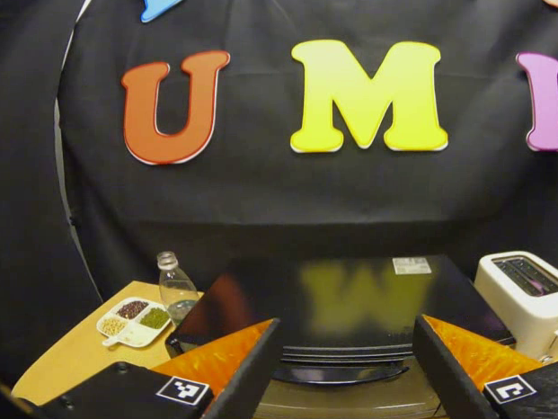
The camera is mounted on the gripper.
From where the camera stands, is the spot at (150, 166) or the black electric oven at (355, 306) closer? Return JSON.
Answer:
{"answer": "black electric oven at (355, 306)"}
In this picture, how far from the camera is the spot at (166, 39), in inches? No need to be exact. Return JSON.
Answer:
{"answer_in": 23}
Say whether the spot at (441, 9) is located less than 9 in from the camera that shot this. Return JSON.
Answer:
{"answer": false}
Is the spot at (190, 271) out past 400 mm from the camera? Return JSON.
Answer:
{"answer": true}
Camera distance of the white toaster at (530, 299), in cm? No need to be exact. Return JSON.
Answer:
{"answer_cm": 23}
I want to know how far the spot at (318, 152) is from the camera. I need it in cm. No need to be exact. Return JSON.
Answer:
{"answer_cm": 56}
